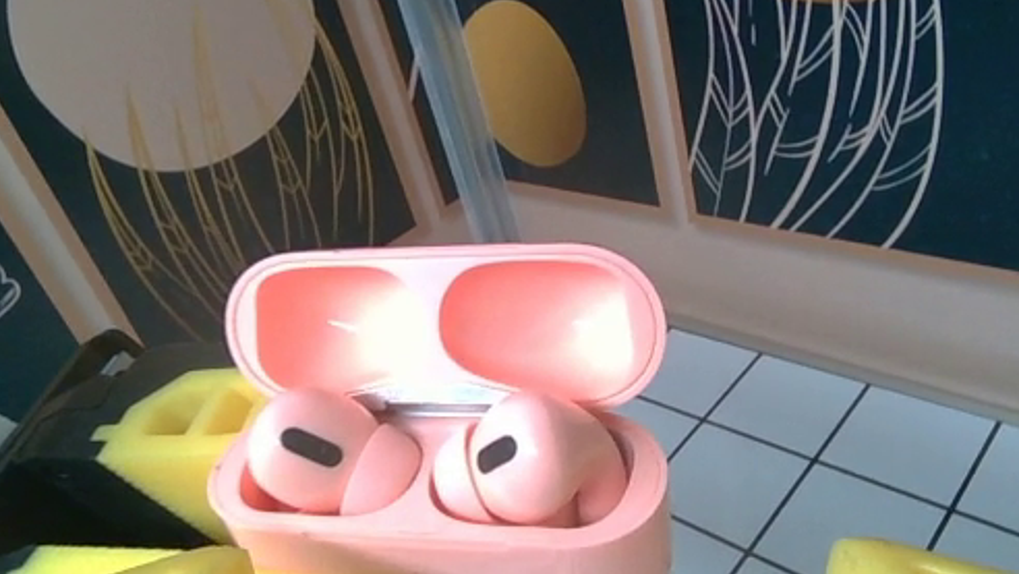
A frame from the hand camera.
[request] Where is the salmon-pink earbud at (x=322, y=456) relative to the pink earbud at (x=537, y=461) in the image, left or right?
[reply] left
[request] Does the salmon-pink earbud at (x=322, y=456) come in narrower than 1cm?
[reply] no
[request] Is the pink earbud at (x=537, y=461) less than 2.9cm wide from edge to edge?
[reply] yes
